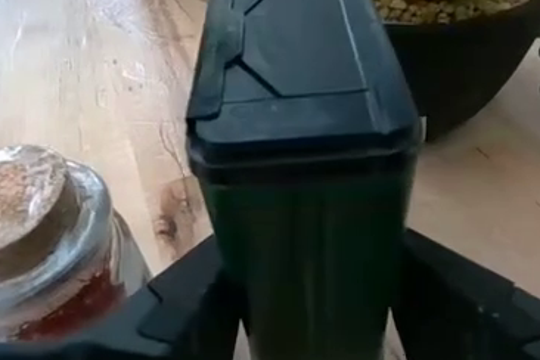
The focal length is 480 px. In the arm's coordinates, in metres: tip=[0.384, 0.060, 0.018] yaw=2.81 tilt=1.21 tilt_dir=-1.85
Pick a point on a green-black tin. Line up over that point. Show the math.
Green-black tin: at (303, 186)
Going straight down, the gripper lands at: (318, 252)
Gap right in the image ≈ -0.001 m
Gap up in the image ≈ -0.022 m (as if seen from straight overhead; perspective puts the point's pixel above the landing spot)
Image right, in the arm's axes = (cos(yaw), sin(yaw)) = (cos(2.81), sin(2.81)) = (-0.946, 0.326)
Image up, in the arm's axes = (-sin(yaw), cos(yaw)) = (-0.326, -0.946)
Move = gap right · image right + gap up · image up = -0.001 · (-0.946, 0.326) + (-0.022) · (-0.326, -0.946) = (0.008, 0.020) m
Goal = tip + move = (0.384, 0.060) + (0.008, 0.020) = (0.392, 0.080) m
Length of the move = √(0.008² + 0.020²) = 0.022 m
Lined up to begin with (within 0.02 m)? 0.022 ≥ 0.02, so no
